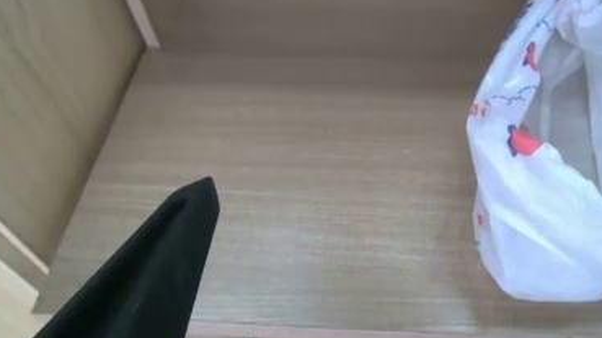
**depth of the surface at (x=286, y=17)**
Roughly 67.9 centimetres.

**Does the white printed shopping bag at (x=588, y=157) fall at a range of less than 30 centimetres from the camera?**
No.

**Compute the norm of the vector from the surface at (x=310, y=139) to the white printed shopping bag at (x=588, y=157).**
Roughly 27.3 centimetres.

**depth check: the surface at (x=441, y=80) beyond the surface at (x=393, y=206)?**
Yes.

